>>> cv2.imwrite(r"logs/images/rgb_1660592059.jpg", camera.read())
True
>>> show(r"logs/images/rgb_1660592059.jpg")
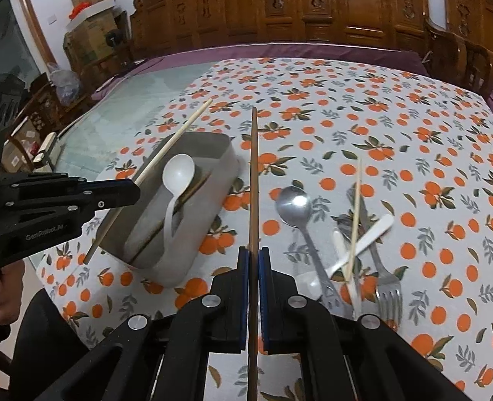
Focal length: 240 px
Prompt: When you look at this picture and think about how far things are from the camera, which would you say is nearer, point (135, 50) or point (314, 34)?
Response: Point (314, 34)

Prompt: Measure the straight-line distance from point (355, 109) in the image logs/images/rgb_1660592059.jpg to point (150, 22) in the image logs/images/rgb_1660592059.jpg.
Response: About 1812 millimetres

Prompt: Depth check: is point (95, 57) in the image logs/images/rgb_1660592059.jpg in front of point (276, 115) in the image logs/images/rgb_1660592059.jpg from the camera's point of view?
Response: No

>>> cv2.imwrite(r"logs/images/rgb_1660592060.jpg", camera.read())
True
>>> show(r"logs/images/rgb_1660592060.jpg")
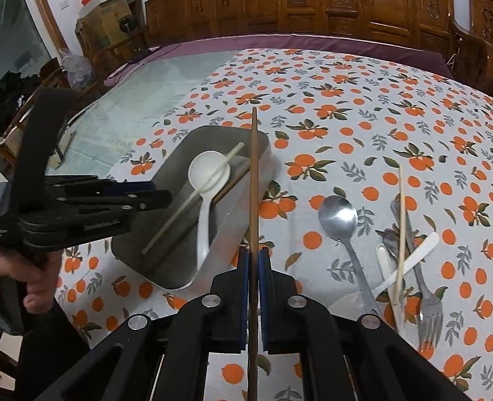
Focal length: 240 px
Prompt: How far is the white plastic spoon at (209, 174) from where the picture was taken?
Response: About 302 millimetres

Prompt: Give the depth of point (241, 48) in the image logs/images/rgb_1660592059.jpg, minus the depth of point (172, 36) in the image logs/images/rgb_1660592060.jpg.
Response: -309 millimetres

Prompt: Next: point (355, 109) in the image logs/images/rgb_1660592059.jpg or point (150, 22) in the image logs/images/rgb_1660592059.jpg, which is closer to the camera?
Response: Point (355, 109) in the image logs/images/rgb_1660592059.jpg

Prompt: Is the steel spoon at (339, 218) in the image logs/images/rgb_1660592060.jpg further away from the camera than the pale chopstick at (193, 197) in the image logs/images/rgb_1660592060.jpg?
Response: No

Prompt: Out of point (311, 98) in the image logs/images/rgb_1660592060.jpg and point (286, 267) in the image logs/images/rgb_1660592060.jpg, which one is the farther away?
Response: Point (311, 98) in the image logs/images/rgb_1660592060.jpg

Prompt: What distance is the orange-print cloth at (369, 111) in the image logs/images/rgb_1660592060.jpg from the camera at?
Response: About 346 millimetres

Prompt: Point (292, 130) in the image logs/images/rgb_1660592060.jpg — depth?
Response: About 351 millimetres

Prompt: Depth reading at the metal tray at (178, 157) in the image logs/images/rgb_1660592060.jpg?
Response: About 305 millimetres

